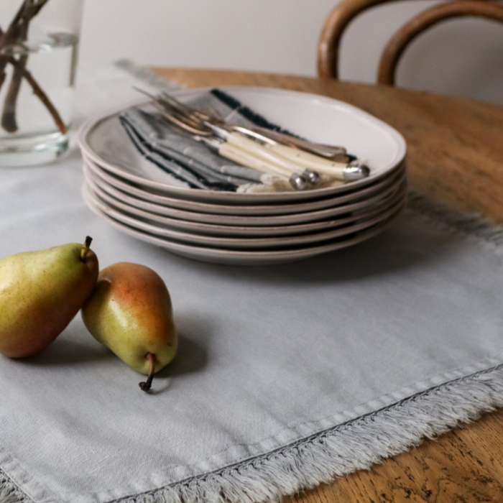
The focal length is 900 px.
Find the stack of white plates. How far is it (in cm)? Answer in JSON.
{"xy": [248, 213], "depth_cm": 64.2}
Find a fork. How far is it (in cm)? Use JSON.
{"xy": [253, 146], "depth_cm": 75.1}
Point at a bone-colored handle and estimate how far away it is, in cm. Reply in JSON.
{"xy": [287, 156], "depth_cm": 73.5}
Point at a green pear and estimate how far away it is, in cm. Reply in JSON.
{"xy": [134, 317], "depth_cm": 56.3}
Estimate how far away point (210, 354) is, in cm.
59.6
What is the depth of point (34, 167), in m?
0.85
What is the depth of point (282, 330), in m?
0.62
